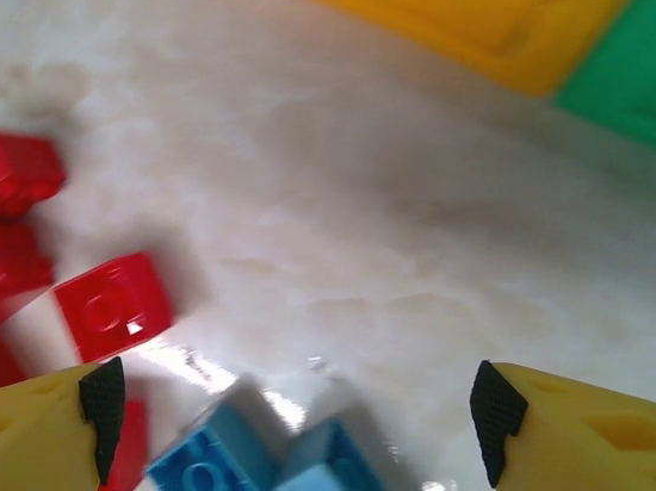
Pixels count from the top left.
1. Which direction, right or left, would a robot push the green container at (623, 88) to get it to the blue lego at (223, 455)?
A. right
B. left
B. left
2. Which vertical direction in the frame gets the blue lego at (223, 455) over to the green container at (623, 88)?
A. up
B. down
A. up
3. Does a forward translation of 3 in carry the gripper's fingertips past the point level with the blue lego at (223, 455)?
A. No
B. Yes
B. Yes
